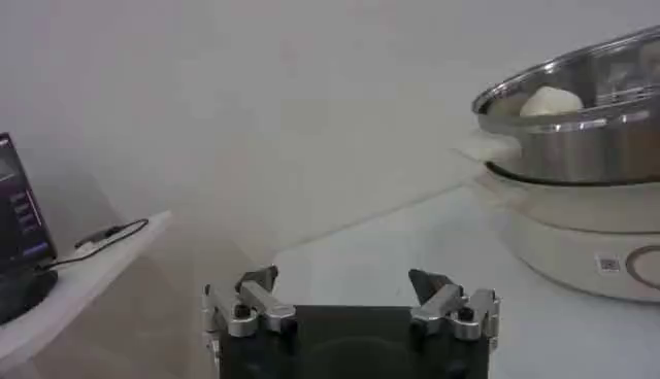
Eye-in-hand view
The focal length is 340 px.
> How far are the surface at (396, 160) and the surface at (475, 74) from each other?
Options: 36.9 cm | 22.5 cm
22.5 cm
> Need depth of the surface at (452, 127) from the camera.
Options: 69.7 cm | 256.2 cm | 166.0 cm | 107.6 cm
69.7 cm
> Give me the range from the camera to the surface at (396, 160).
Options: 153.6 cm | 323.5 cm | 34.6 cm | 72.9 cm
72.9 cm
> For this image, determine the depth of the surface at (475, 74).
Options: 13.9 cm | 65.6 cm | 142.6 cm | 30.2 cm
65.6 cm
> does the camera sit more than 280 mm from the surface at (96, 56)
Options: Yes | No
Yes
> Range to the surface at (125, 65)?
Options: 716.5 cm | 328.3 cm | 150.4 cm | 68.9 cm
68.9 cm
